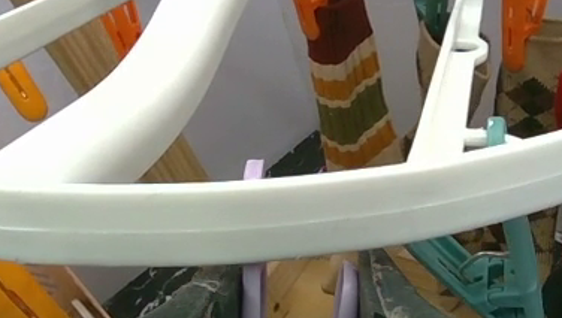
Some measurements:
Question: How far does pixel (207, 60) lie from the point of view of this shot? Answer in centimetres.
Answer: 18.3 centimetres.

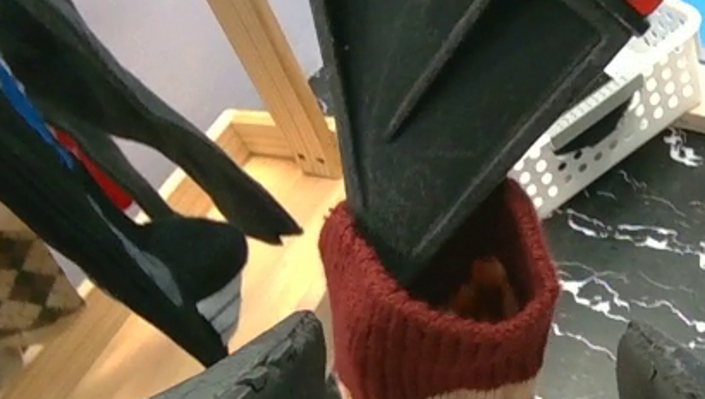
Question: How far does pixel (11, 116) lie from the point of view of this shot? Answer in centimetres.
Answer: 25.7 centimetres.

